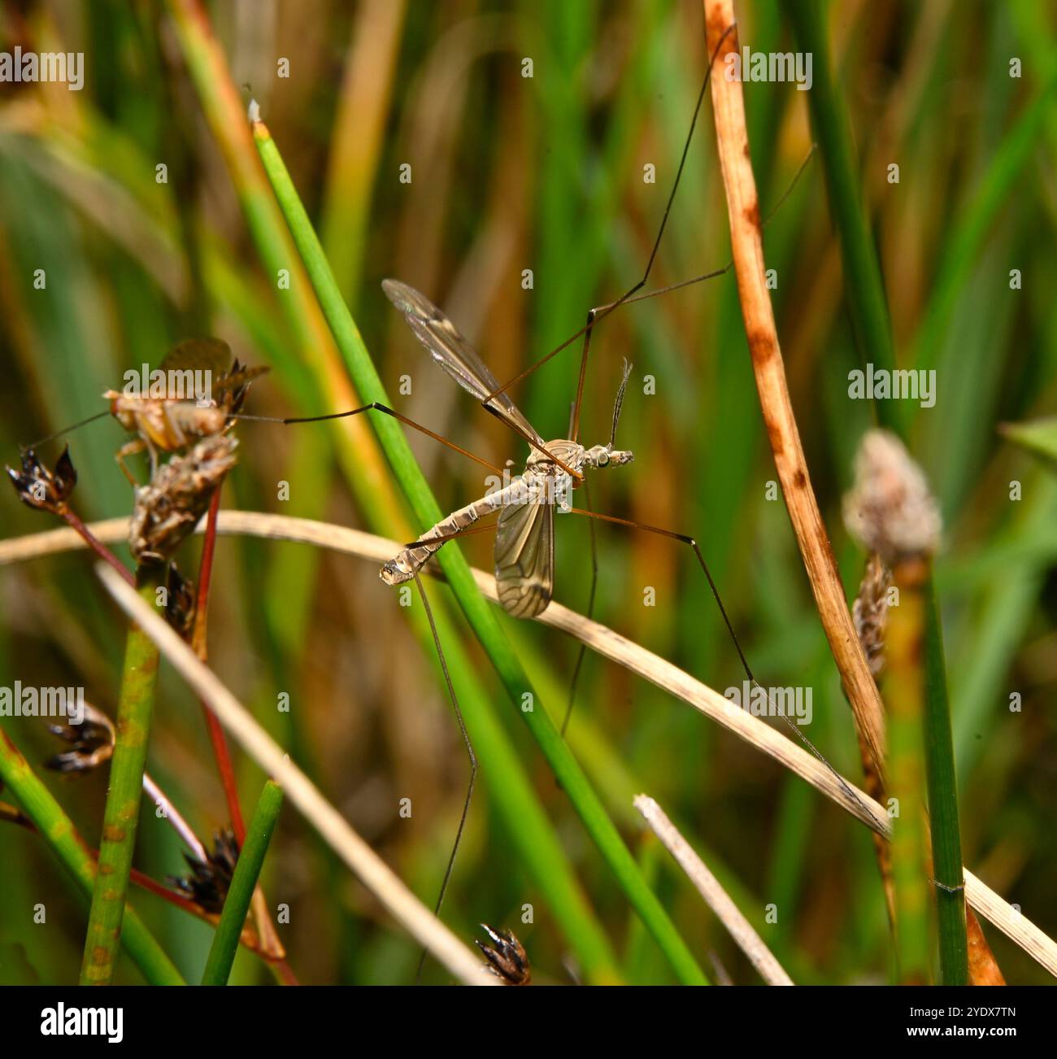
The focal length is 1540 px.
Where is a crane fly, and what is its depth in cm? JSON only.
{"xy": [520, 493], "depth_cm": 11.6}
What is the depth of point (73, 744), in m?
0.081
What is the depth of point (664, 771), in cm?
14.6
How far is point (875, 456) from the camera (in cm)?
5.6
